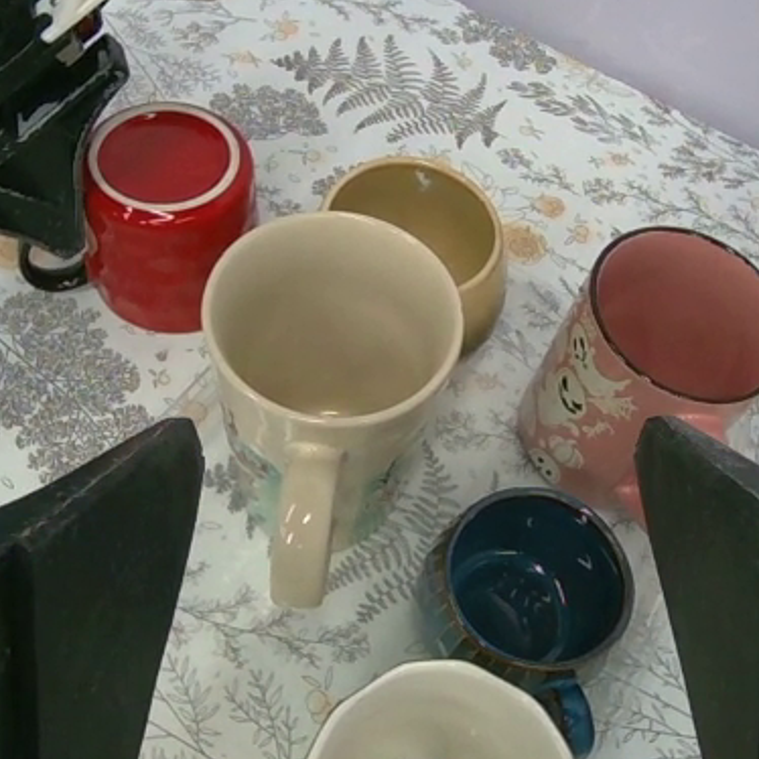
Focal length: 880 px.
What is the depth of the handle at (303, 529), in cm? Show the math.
True span ≈ 5.3 cm
Edge pixels: (294, 608), (314, 445)
Apparent span = √((314 − 294)² + (608 − 445)²) = 164 px
Depth = focal length × true span / apparent span = 880 × 5.3 / 164 = 28.4 cm
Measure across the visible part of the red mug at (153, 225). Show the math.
True span ≈ 11.1 cm
Edge pixels: (117, 314), (201, 109)
Apparent span = √((201 − 117)² + (314 − 109)²) = 222 px
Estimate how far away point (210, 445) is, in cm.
42.5
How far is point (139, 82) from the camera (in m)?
0.555
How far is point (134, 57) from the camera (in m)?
0.566
